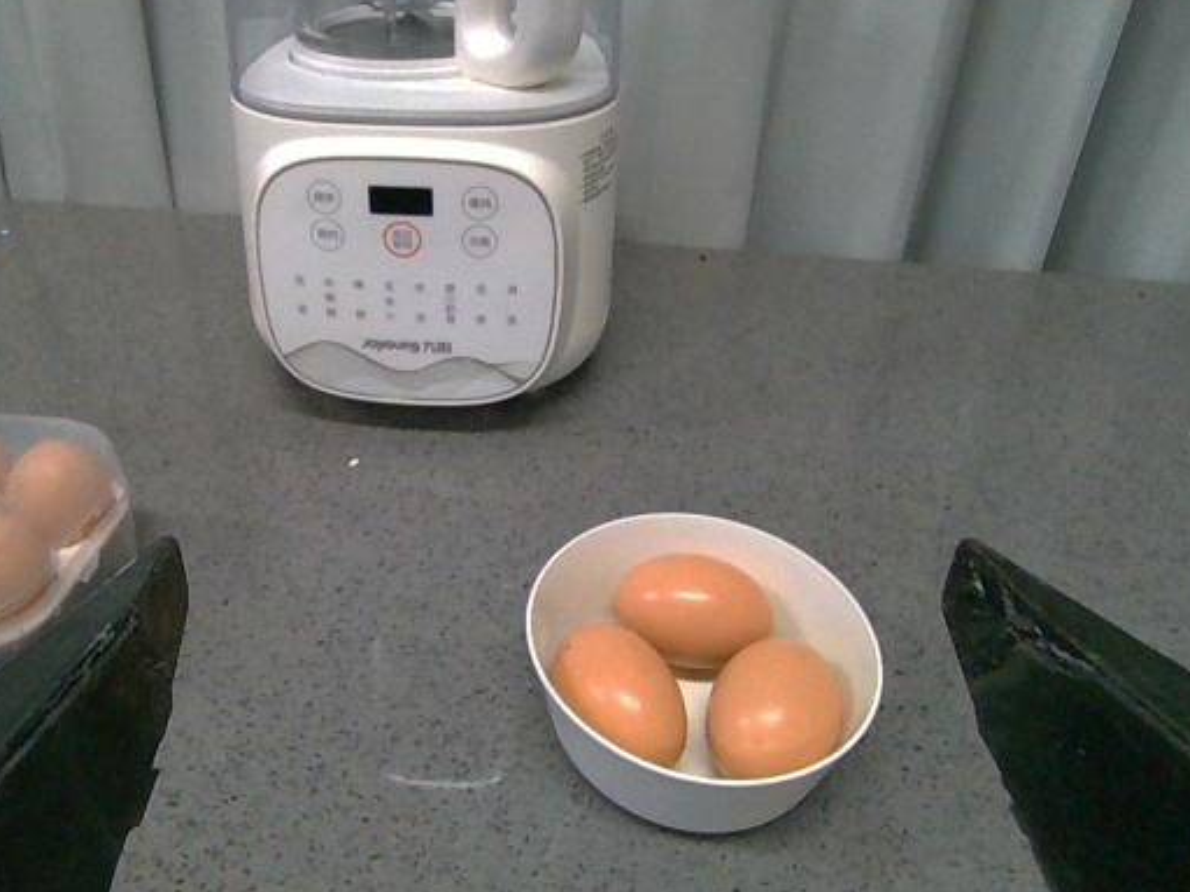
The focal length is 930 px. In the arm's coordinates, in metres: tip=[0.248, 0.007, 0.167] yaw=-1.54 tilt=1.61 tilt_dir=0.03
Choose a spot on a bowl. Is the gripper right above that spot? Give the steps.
Bowl: pixel (685, 797)
Spot straight below the gripper: below the image
Gap right in the image ~ 0.055 m
Gap up in the image ~ 0.112 m
Image right, in the arm's axes = (cos(yaw), sin(yaw)) = (cos(-1.54), sin(-1.54)) = (0.031, -1.000)
Image up, in the arm's axes = (-sin(yaw), cos(yaw)) = (1.000, 0.031)
Move = gap right * image right + gap up * image up = 0.055 * (0.031, -1.000) + 0.112 * (1.000, 0.031) = (0.114, -0.052) m
New position = tip + move = (0.248, 0.007) + (0.114, -0.052) = (0.362, -0.045) m
Length of the move = sqrt(0.114**2 + (-0.052)**2) = 0.125 m
Lined up (within 0.02 m)? 0.125 >= 0.02, so no
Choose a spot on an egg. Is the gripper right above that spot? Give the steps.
Egg: pixel (613, 678)
Spot straight below the gripper: below the image
Gap right in the image ~ 0.037 m
Gap up in the image ~ 0.148 m
Image right, in the arm's axes = (cos(yaw), sin(yaw)) = (cos(-1.54), sin(-1.54)) = (0.031, -1.000)
Image up, in the arm's axes = (-sin(yaw), cos(yaw)) = (1.000, 0.031)
Move = gap right * image right + gap up * image up = 0.037 * (0.031, -1.000) + 0.148 * (1.000, 0.031) = (0.149, -0.032) m
New position = tip + move = (0.248, 0.007) + (0.149, -0.032) = (0.397, -0.025) m
Length of the move = sqrt(0.149**2 + (-0.032)**2) = 0.152 m
Lined up (within 0.02 m)? 0.152 >= 0.02, so no
